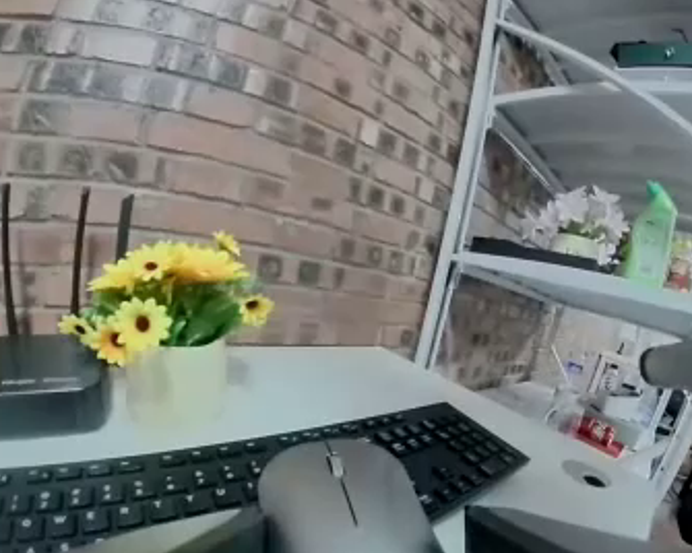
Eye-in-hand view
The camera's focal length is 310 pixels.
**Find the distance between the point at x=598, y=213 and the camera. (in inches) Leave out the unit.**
21.7

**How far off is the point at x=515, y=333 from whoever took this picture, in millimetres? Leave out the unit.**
1124

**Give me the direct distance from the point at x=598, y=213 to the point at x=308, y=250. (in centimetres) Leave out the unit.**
59.4

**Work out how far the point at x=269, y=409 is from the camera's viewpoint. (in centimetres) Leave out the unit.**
32.6

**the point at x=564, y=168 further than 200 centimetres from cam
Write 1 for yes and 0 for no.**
0

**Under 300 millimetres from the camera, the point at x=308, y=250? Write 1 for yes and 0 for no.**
0

